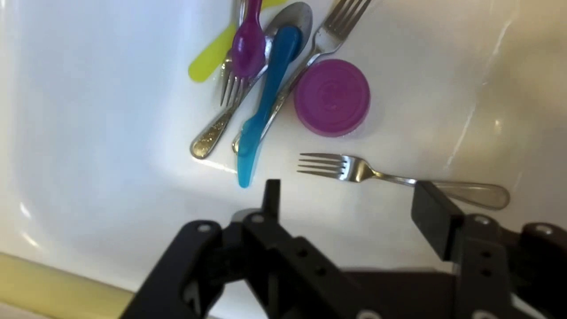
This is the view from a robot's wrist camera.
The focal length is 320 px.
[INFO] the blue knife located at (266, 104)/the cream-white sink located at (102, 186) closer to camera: The cream-white sink
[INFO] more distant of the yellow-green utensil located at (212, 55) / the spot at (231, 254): The yellow-green utensil located at (212, 55)
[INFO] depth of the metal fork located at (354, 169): 33.6 cm
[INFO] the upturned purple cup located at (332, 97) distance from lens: 25.2 cm
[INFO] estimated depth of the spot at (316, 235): 33.5 cm
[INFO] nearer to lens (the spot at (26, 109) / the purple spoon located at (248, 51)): The spot at (26, 109)
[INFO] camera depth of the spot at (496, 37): 30.8 cm
